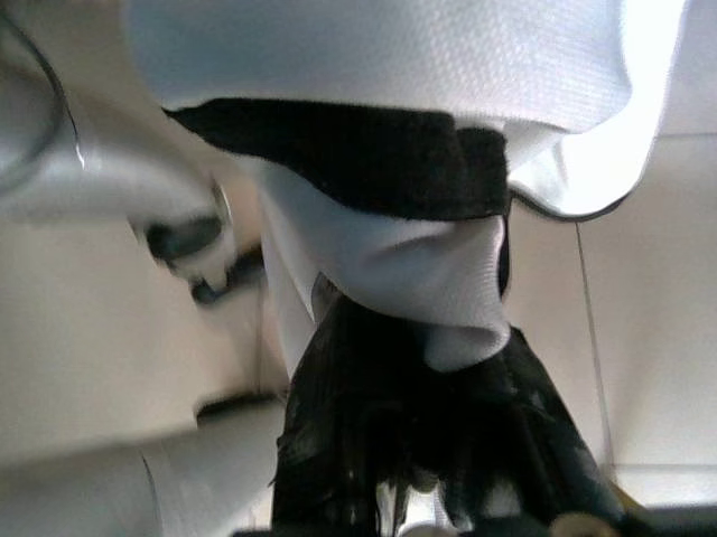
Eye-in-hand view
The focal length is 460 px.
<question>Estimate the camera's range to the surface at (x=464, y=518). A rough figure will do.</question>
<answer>0.06 metres.</answer>
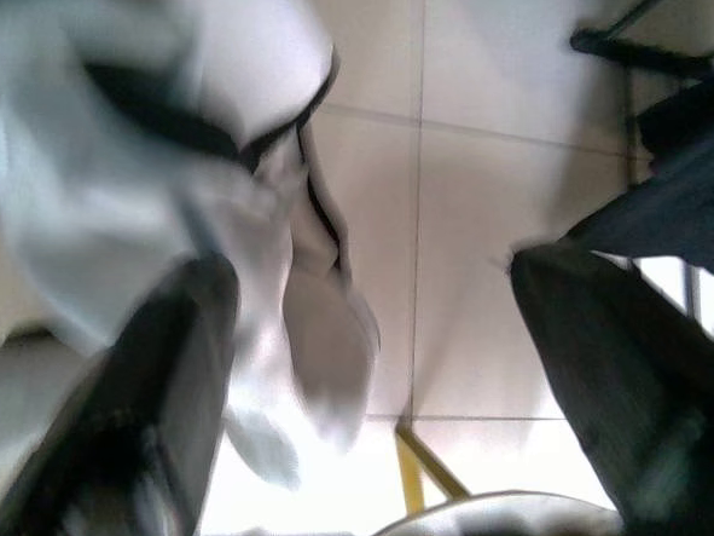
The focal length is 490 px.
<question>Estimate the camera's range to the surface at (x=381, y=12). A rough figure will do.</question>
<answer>0.91 metres.</answer>
